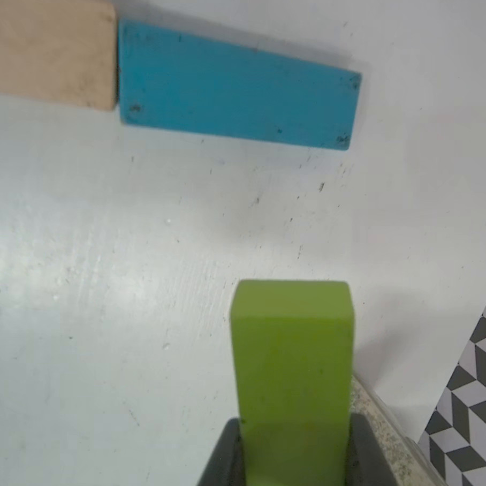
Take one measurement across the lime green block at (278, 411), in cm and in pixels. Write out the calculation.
Real span: about 2.2 cm
Opposite edges: (239, 411), (348, 411)
Span in pixels = 348 - 239 = 109 px
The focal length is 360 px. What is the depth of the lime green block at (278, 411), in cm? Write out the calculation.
Distance = focal length * real span / span in pixels = 360 * 2.2 / 109 = 7.3 cm
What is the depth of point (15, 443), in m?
0.152
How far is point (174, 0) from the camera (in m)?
0.122
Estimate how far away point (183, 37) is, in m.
0.121
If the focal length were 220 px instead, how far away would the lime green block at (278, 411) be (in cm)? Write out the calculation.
Distance = focal length * real span / span in pixels = 220 * 2.2 / 109 = 4.4 cm
